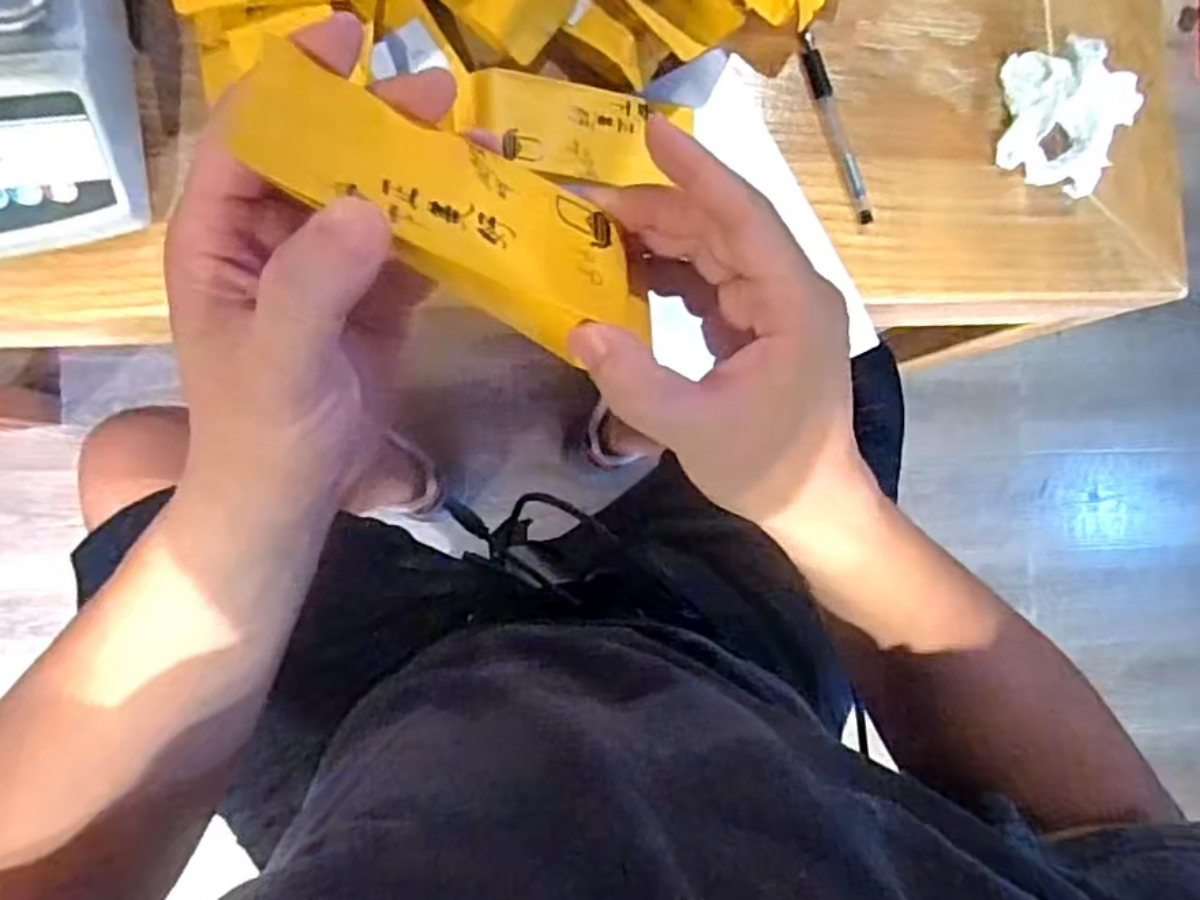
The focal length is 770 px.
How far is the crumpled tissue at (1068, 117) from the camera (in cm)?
50.5
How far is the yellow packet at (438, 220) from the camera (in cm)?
24.2
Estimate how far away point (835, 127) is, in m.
0.485
